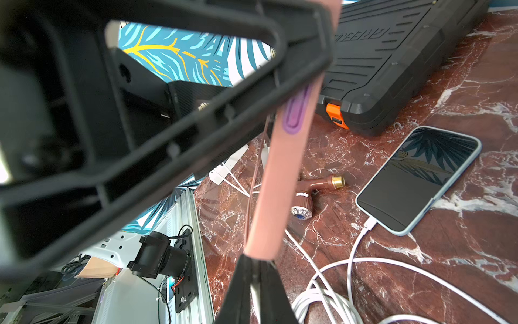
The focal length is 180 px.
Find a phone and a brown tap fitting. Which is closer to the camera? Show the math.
Phone: at (436, 153), depth ≈ 25.0 cm
Brown tap fitting: at (331, 182), depth ≈ 31.3 cm
Compare the depths: 25.0 < 31.3
Closer: phone
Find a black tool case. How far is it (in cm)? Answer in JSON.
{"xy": [396, 38], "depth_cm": 30.2}
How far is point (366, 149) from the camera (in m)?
0.327
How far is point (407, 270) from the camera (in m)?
0.218
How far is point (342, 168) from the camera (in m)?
0.339
